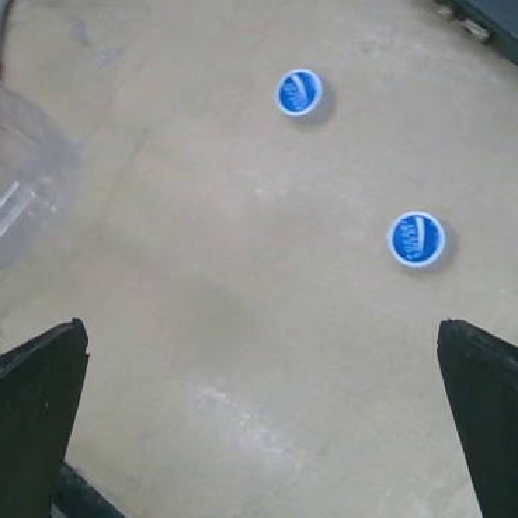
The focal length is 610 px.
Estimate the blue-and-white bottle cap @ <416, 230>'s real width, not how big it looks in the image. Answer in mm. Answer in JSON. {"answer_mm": 29}
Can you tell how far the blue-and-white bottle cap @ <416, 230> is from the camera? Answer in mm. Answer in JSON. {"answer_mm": 313}
